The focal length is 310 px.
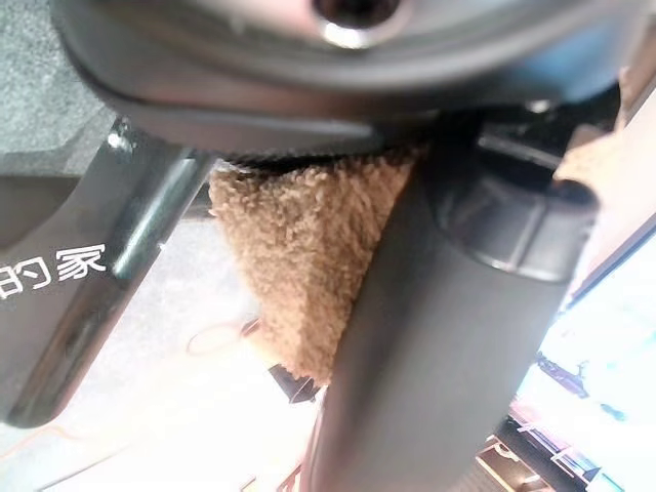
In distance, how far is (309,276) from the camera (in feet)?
0.28

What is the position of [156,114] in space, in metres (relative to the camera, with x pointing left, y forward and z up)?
(0.030, 0.050, 0.024)

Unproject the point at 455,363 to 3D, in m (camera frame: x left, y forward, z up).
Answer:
(-0.025, 0.068, -0.022)

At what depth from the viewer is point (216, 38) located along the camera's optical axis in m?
0.04

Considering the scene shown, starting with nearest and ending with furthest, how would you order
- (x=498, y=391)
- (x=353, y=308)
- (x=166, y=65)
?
(x=166, y=65) → (x=498, y=391) → (x=353, y=308)

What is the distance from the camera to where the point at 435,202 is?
62 millimetres

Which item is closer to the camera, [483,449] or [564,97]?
[564,97]

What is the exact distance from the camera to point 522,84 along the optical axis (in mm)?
49

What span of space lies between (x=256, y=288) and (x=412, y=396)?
0.05 meters

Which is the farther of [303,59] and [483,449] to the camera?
[483,449]

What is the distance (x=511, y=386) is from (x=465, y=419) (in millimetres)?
13

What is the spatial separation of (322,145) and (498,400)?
66 mm

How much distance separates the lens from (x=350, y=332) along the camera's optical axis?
0.280 ft

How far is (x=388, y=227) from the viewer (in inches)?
2.89

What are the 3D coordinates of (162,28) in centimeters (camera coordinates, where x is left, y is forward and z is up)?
(2.2, 3.9, 2.9)

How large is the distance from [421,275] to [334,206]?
0.03 meters

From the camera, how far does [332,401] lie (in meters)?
0.08

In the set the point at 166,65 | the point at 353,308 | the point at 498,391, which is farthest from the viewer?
the point at 353,308

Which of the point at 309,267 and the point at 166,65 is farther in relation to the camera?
the point at 309,267

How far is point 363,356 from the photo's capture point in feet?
0.26

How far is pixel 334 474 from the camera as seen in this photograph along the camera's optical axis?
82mm

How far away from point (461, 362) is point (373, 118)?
53 millimetres

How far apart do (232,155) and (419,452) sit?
8.4 centimetres
